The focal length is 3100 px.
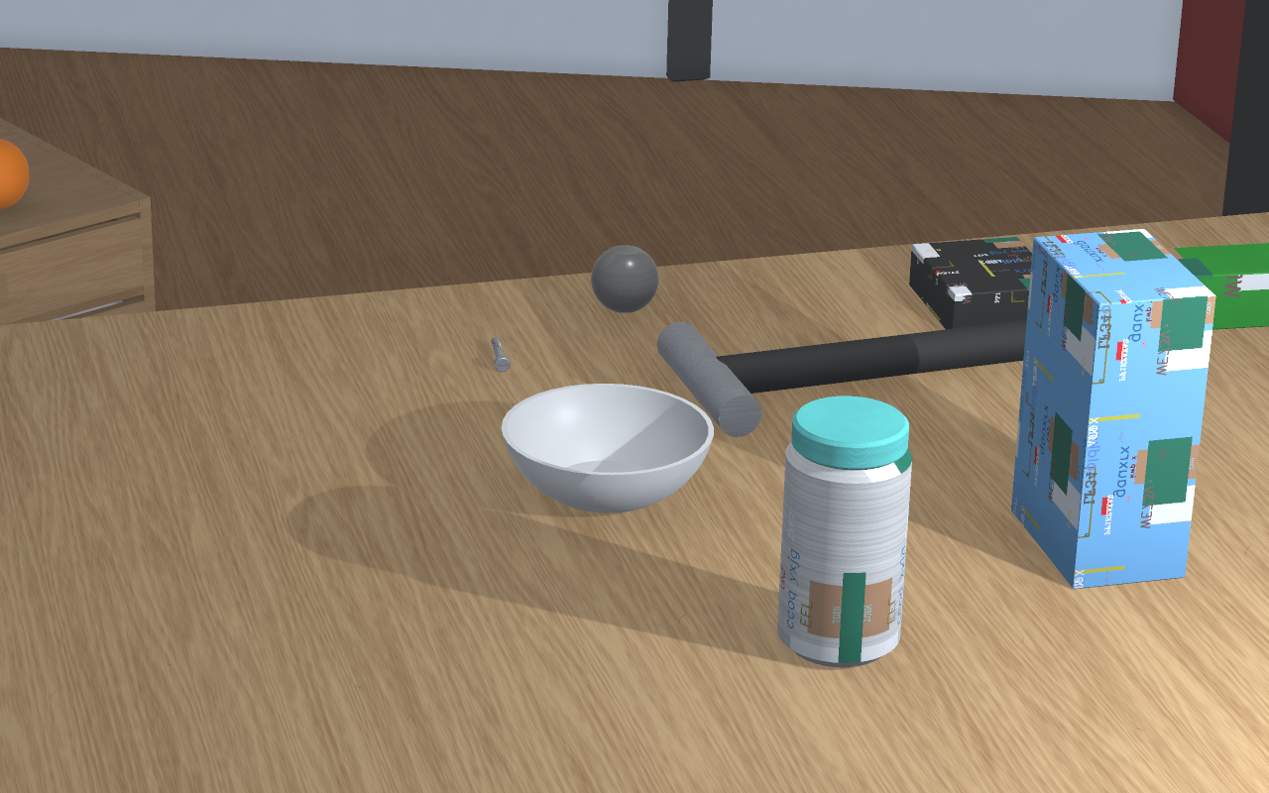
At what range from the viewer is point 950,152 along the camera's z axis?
16.156ft

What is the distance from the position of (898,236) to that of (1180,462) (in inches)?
117.57

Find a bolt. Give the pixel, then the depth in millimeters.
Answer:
(500, 359), 1869 millimeters

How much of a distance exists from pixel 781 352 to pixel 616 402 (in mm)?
131

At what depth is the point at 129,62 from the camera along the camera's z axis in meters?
5.227

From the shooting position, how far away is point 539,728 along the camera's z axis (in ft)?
4.914

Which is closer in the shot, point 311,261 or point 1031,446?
point 1031,446

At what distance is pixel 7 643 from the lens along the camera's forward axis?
1.560 m

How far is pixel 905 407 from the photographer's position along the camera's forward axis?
1840 millimetres

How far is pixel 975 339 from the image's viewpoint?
1.879 m

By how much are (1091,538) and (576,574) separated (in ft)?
0.890

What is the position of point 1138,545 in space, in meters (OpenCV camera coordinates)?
(0.266, 0.079, 1.636)

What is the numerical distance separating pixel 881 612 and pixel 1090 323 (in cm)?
18.5

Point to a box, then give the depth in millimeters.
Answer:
(973, 281), 1943 millimeters

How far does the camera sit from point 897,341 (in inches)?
73.51

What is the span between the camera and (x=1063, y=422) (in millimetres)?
1631

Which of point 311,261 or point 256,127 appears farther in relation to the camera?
point 256,127

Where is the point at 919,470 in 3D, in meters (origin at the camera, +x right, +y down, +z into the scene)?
(0.162, 0.042, 1.764)
